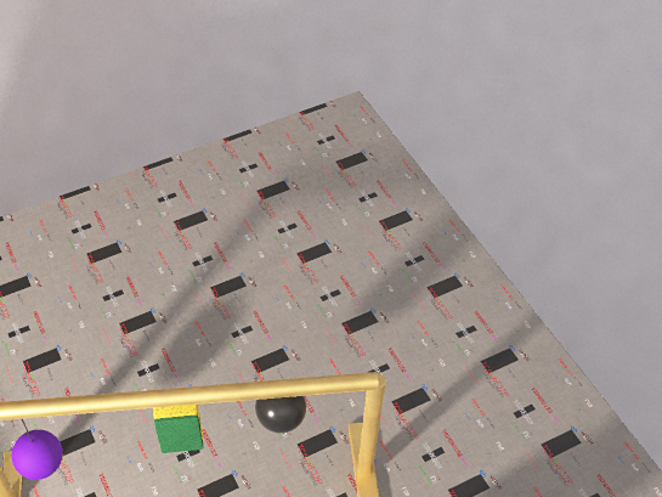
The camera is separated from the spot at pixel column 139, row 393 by 1.18 m.
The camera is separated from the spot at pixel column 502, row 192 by 2.79 m.
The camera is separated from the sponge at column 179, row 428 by 1.21 m.
